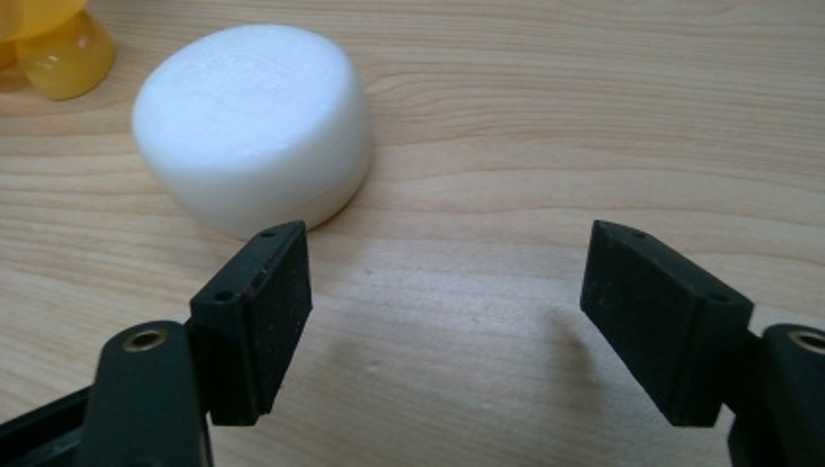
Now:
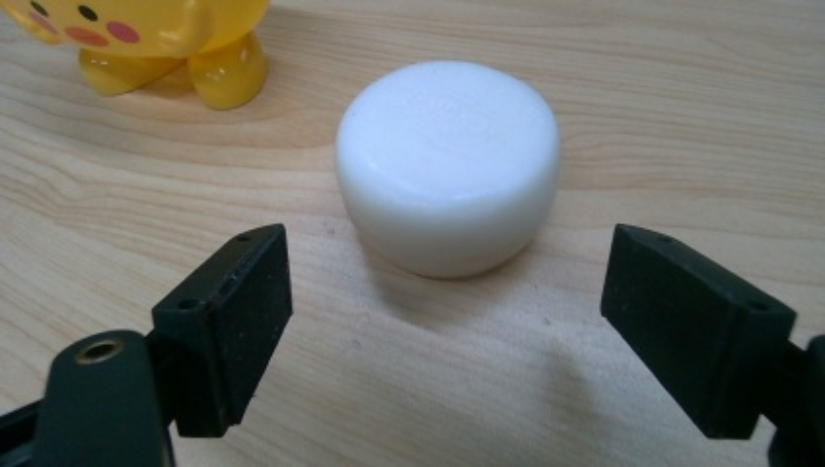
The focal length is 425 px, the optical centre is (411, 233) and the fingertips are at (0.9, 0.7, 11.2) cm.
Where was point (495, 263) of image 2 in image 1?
[316, 221]
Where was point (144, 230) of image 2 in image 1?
out of view
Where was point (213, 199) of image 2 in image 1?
[44, 190]
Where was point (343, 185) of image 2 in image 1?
[142, 155]
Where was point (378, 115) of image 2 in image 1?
[175, 82]
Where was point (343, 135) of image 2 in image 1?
[140, 105]
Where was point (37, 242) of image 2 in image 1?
out of view
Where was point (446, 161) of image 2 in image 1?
[234, 119]
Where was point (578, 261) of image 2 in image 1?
[404, 211]
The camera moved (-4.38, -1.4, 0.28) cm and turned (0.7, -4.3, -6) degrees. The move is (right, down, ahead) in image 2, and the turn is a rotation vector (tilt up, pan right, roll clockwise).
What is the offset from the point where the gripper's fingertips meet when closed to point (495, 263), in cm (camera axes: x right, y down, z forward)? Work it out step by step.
Match in image 1: (316, 221)
Lens distortion: small
Without the rotation = (316, 221) rotated by (-0.7, 4.3, 6) degrees = (350, 218)
Disparity in x = 350 - 495 = -145 px
Pixels from centre = 350 - 411 = -61 px
Depth = (focal length * move right - pixels from centre * move ahead) / disparity = (425 * (-4.38) - (-61) * 0.28) / (-145) = (-1861.5 - (-17.08)) / (-145) = -1844.42 / (-145) = 12.7 cm
Right of the camera = (x - centre x) * depth / focal length = (495 - 411) * 12.7 / 425 = 2.5 cm
Down from the camera = (y - centre y) * depth / focal length = (263 - 233) * 12.7 / 425 = 0.9 cm
Offset = (right, down, depth) - fingertips = (2.5, 0.9, 12.7) - (0.9, 0.7, 11.2) = (1.6, 0.2, 1.5) cm
Is that point where the fingertips would close? maybe
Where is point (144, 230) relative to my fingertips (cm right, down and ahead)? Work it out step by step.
Match in image 1: out of view, so can't triangulate
Estimated depth ≈ 15.2 cm
Right of the camera = (x - centre x) * depth / focal length = (144 - 411) * 15.2 / 425 = -9.5 cm
Down from the camera = (y - centre y) * depth / focal length = (230 - 233) * 15.2 / 425 = -0.1 cm
Offset = (right, down, depth) - fingertips = (-9.5, -0.1, 15.2) - (0.9, 0.7, 11.2) = (-10.4, -0.8, 4.0) cm
Is that point where the fingertips would close? no
